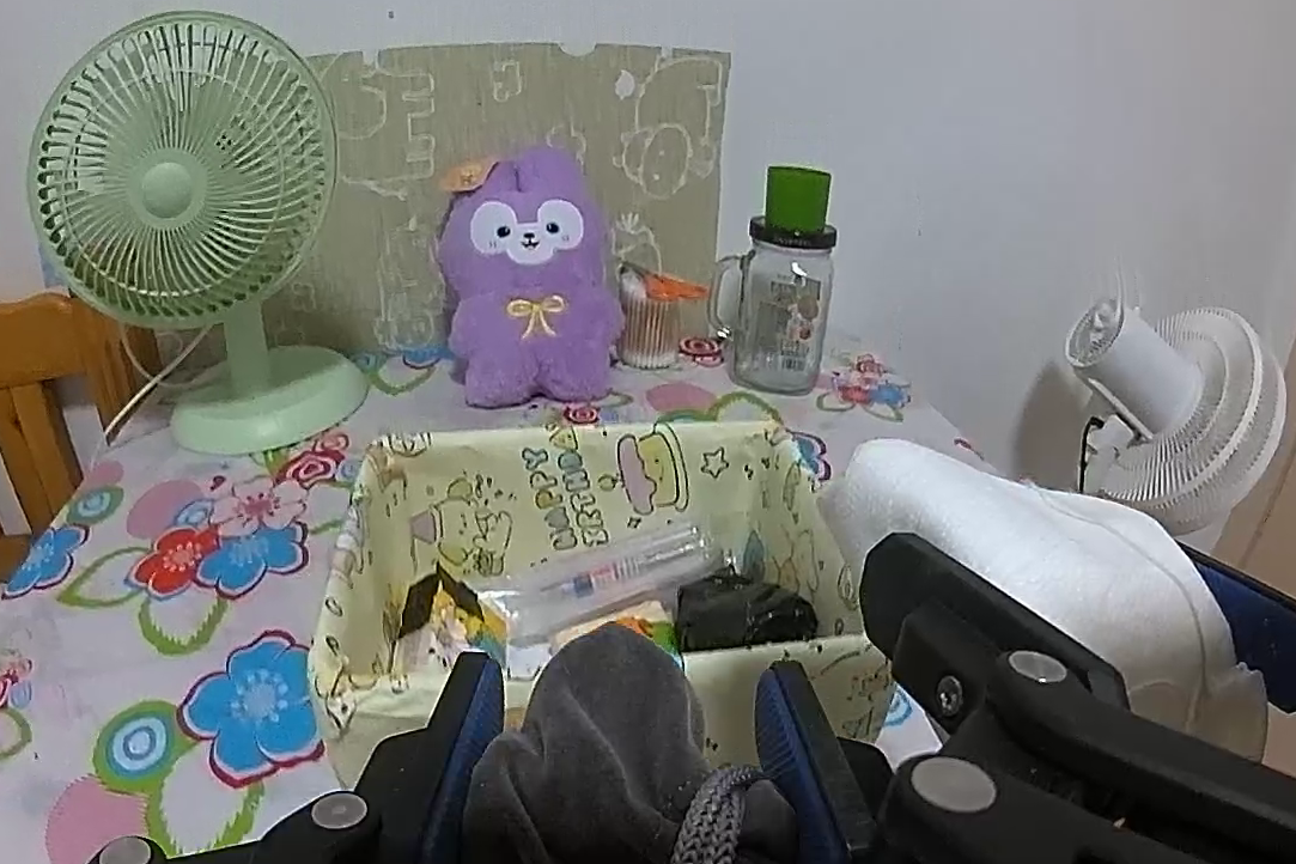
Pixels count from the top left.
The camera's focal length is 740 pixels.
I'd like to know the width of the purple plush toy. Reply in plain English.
Just about 12.5 centimeters.
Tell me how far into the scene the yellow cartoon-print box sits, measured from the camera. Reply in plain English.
That's 34.0 centimeters.
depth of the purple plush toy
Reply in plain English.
54.9 centimeters.
